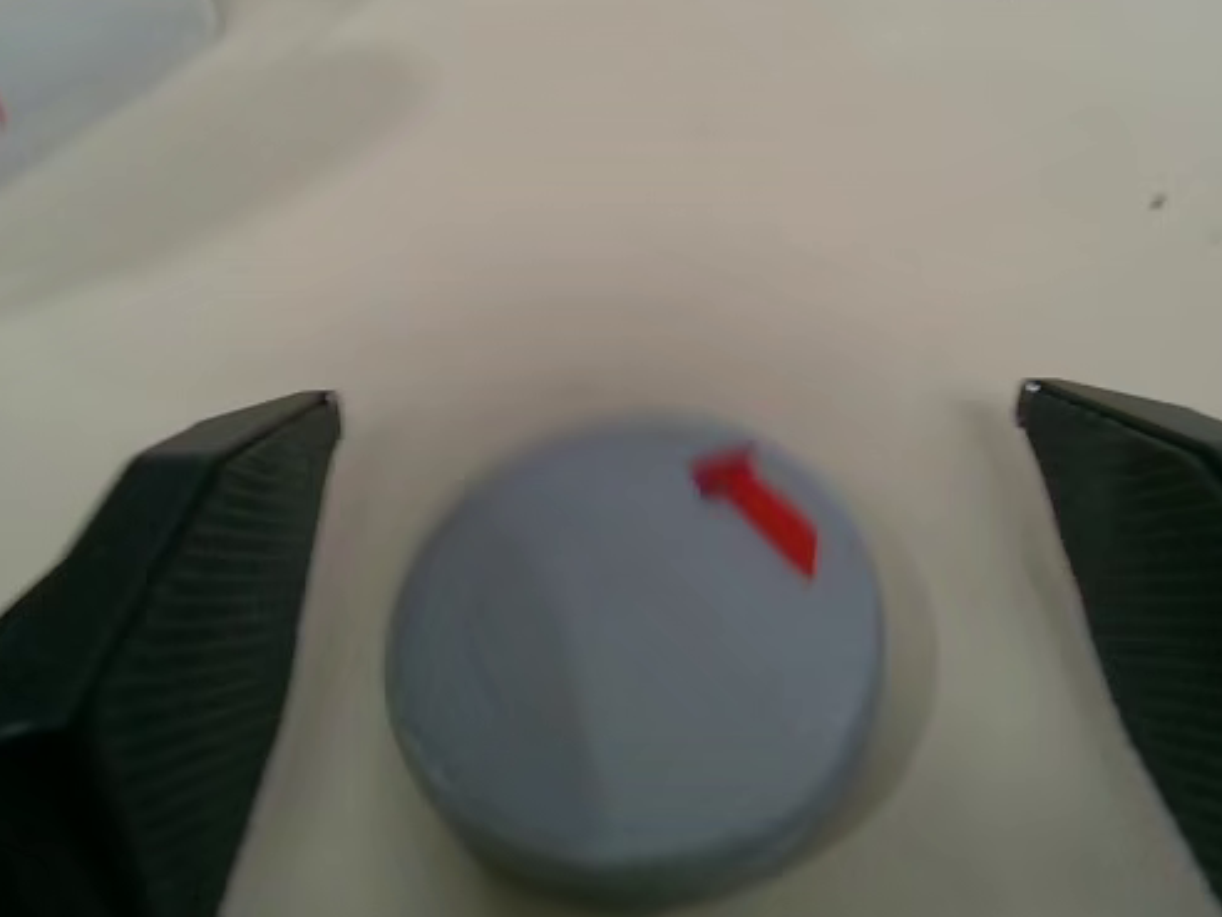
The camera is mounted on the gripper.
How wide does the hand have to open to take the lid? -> 41mm.
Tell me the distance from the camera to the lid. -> 79mm.
